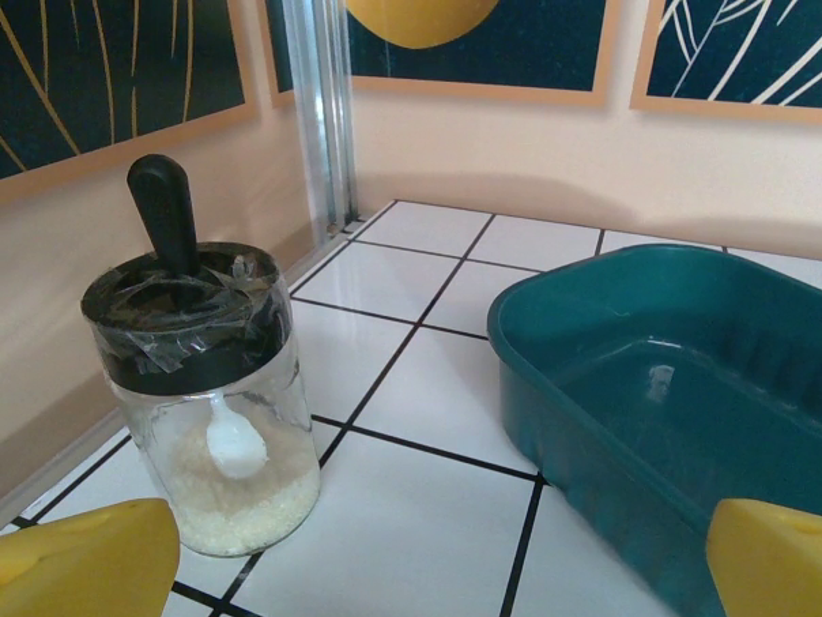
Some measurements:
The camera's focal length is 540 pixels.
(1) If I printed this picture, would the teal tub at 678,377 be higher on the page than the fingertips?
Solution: yes
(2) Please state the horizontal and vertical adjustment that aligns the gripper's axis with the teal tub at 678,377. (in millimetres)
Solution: 132 right and 82 down
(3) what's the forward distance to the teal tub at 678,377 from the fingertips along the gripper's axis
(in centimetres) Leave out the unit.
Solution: 18.4
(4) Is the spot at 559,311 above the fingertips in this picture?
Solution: yes
